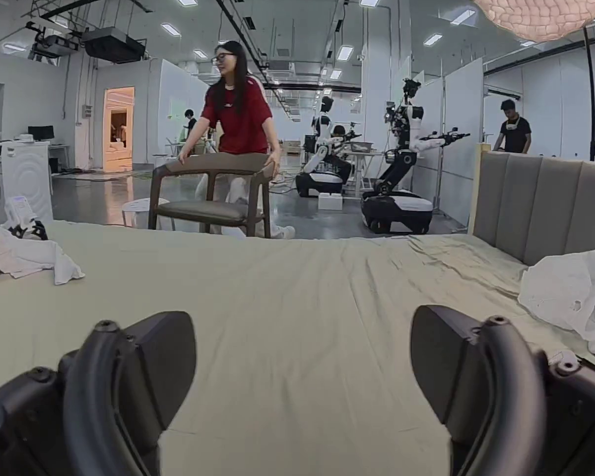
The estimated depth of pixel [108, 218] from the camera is 2.865 m.
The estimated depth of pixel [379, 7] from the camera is 4.480 m.
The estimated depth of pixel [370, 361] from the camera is 0.438 m.
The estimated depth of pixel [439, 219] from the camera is 3.015 m.
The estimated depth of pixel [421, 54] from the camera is 5.567 m.
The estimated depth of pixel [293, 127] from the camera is 6.776 m.
